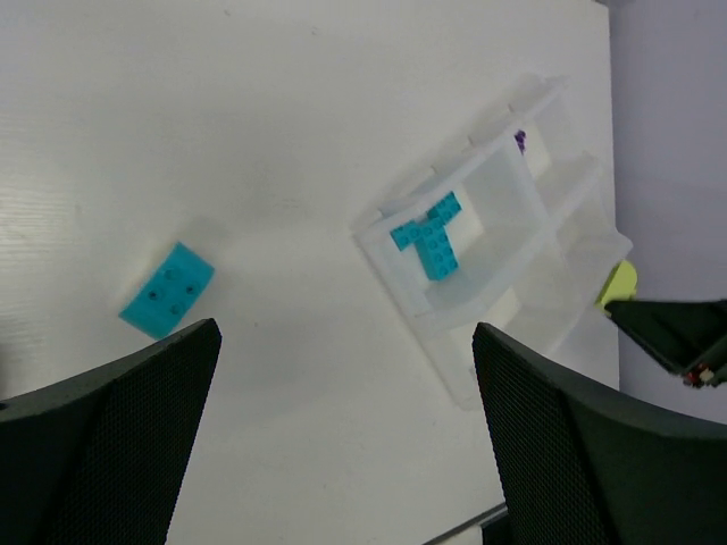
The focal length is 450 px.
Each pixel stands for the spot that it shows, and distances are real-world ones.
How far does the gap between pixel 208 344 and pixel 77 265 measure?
248 millimetres

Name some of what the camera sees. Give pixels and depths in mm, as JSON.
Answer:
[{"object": "tray", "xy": [454, 380], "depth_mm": 485}]

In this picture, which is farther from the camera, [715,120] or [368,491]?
[715,120]

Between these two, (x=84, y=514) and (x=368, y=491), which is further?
(x=368, y=491)

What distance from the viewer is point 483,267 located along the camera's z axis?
1.559ft

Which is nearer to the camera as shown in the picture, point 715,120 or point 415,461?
point 415,461

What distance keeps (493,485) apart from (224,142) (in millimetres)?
512

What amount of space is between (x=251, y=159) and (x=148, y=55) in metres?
0.11

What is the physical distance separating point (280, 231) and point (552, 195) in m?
0.33

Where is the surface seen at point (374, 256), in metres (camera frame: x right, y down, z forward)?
(0.012, -0.019, 0.437)

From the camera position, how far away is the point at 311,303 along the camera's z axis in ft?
1.41

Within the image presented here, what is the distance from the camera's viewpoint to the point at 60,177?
321mm

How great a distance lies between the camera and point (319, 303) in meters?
0.43

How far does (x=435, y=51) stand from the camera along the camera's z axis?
505 mm

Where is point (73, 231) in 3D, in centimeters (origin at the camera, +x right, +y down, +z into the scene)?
(-21.4, -3.3, 32.6)

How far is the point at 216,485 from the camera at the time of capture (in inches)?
15.08

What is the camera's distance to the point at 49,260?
0.32 m

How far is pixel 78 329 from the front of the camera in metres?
0.33
